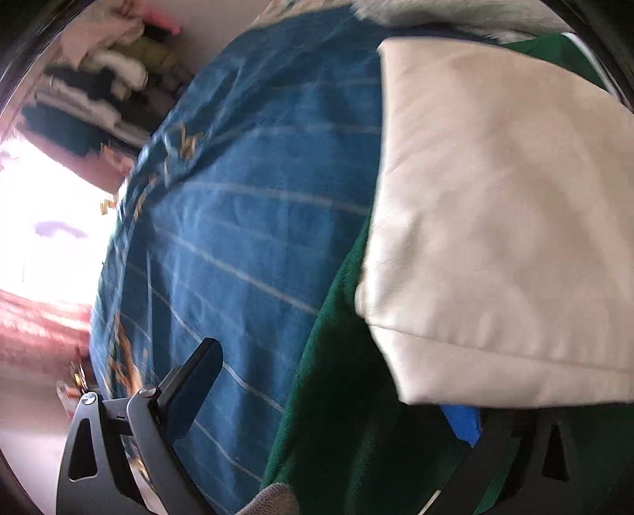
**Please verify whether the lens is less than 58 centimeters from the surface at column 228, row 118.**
Yep.

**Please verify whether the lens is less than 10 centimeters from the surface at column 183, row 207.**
Nope.

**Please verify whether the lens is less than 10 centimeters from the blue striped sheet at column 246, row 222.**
Nope.

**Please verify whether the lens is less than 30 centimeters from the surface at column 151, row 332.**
Yep.

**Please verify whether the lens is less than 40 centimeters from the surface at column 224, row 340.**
Yep.

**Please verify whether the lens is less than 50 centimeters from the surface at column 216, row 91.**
Yep.

